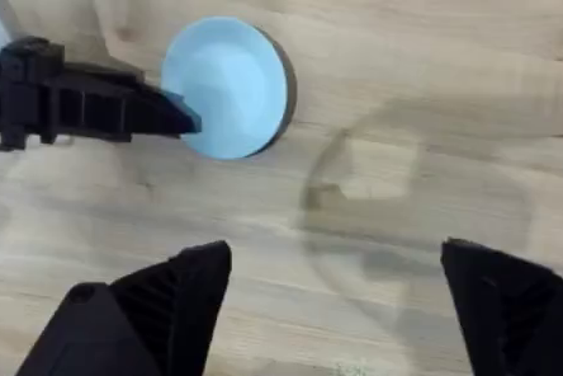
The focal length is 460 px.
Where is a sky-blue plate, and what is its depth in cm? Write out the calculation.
Position in the image: (222, 65)
Edge pixels: (186, 103), (282, 64)
Apparent span = √((282 - 186)² + (103 - 64)²) = 104 px
True span ≈ 9.0 cm
Distance from the camera = focal length × true span / apparent span = 460 × 9.0 / 104 = 39.8 cm
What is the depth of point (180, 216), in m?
0.43
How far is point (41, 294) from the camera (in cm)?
44.9
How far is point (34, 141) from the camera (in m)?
0.42
